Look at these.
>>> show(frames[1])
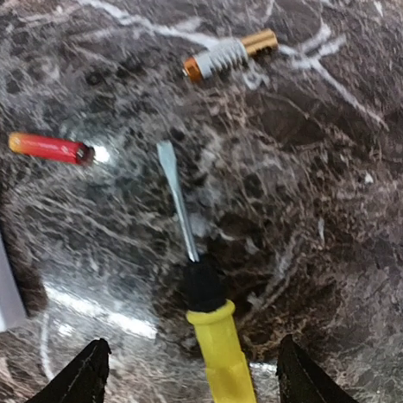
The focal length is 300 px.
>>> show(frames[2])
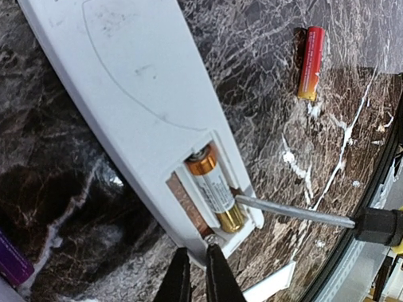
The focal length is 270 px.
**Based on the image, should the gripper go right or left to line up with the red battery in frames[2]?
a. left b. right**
b

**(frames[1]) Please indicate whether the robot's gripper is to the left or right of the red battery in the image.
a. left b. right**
b

